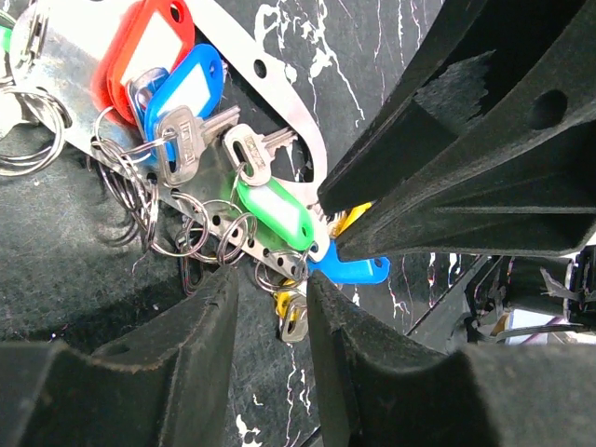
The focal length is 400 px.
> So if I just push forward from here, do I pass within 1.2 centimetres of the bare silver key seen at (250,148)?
no
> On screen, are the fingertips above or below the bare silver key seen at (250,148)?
below
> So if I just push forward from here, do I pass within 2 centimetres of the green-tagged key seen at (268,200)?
yes
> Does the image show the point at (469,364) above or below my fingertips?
below
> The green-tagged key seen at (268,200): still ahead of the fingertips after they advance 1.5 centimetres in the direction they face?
yes
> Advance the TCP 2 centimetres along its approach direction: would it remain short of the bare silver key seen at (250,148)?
yes
